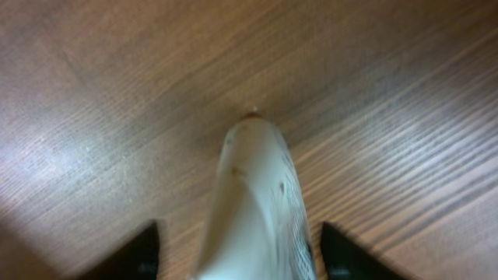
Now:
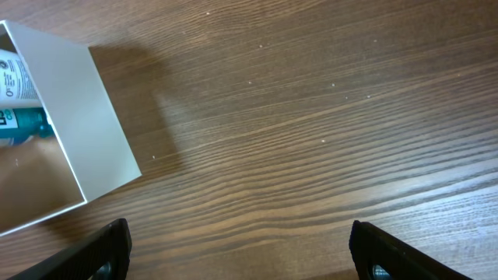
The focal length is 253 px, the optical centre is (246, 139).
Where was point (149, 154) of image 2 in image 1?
out of view
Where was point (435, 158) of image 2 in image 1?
[368, 213]
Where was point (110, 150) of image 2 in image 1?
out of view
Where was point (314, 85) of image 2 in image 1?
[204, 182]
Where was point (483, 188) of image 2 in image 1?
[428, 226]
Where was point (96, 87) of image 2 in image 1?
out of view
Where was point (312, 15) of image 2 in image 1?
[166, 104]
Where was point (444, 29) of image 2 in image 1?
[330, 72]
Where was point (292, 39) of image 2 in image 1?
[155, 138]
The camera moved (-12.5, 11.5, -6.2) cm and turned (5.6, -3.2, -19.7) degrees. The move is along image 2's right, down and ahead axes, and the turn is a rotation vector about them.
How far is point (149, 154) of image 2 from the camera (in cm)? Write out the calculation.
In image 1: out of view, so can't triangulate
Estimated depth ~ 33.8 cm
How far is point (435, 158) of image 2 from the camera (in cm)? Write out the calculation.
In image 1: (368, 213)
Lens distortion: small
Without the rotation = (368, 213) rotated by (-5.6, 3.2, 19.7) degrees = (352, 285)
Disparity in y = 285 - 158 = 127 px
Pixels from centre = 285 - 139 = 146 px
Depth = (focal length * move down - pixels from centre * move ahead) / disparity = (253 * 11.5 - 146 * (-6.2)) / 127 = (2909.5 - (-905.2)) / 127 = 3814.7 / 127 = 30.0 cm
